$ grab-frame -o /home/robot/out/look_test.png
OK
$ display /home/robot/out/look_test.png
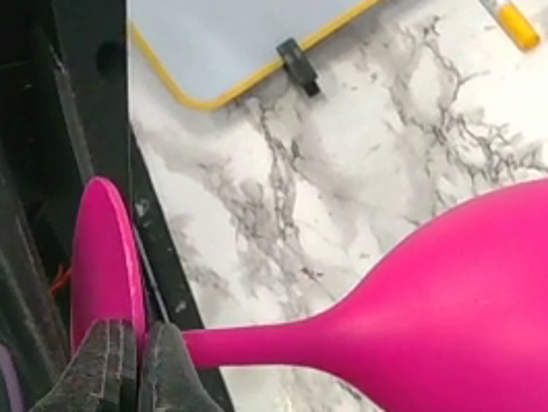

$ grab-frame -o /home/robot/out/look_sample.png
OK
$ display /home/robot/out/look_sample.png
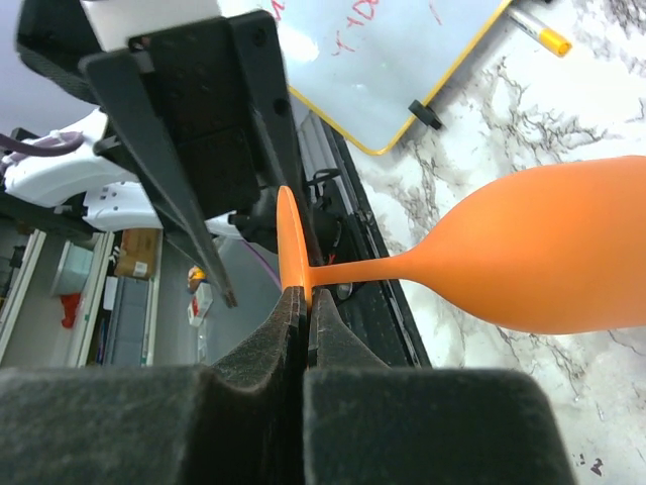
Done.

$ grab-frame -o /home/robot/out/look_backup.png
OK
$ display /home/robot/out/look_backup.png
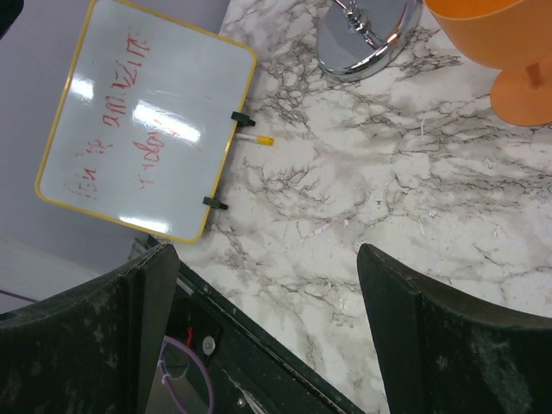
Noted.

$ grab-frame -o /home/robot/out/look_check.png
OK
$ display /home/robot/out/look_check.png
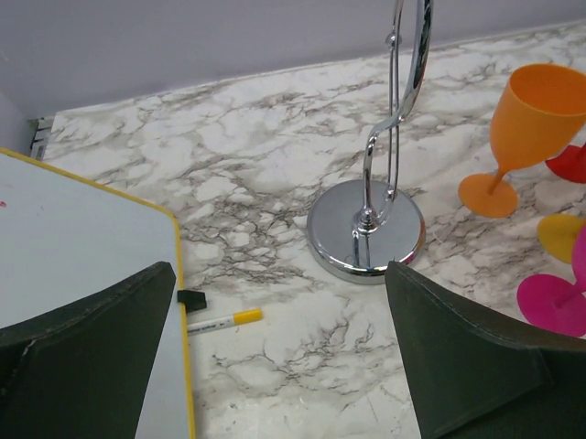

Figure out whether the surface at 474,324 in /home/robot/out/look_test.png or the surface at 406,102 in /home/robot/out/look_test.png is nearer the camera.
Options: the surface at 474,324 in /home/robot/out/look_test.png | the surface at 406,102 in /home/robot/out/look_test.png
the surface at 474,324 in /home/robot/out/look_test.png

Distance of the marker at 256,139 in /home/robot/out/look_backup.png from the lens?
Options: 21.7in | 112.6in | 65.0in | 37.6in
21.7in

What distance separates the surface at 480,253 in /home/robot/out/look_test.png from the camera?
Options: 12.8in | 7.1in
7.1in

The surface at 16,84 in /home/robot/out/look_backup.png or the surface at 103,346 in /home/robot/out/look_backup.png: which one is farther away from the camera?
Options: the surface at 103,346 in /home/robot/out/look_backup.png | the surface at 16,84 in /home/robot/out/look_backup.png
the surface at 16,84 in /home/robot/out/look_backup.png

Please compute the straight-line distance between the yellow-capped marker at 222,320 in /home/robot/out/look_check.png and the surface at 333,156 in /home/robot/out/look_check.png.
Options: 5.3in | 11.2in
11.2in

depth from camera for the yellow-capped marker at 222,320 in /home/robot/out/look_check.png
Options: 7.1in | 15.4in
15.4in

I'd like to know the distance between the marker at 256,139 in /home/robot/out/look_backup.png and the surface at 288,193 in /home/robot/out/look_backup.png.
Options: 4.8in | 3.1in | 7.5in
4.8in

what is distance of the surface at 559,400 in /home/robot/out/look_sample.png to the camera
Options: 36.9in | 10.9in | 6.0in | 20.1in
10.9in

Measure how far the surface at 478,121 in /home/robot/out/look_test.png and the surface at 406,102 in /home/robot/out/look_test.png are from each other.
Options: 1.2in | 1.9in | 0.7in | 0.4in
1.9in

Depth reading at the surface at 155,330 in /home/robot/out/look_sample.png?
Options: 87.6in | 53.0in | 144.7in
87.6in

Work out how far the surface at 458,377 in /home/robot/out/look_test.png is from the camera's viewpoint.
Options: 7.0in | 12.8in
7.0in

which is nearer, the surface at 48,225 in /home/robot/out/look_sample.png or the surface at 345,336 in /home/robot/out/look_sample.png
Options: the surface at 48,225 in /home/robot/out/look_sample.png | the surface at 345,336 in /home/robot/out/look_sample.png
the surface at 345,336 in /home/robot/out/look_sample.png

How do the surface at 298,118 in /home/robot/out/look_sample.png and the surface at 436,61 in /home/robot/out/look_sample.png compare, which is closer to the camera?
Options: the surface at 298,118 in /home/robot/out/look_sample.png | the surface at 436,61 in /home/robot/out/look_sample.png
the surface at 436,61 in /home/robot/out/look_sample.png

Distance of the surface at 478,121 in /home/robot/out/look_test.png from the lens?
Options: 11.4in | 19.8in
19.8in

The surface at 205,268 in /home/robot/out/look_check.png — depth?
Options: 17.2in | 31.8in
17.2in

